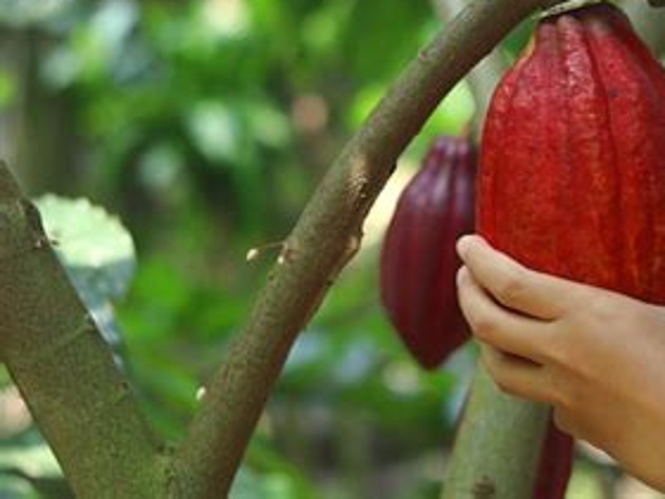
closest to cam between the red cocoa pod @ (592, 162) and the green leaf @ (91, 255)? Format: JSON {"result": "red cocoa pod"}
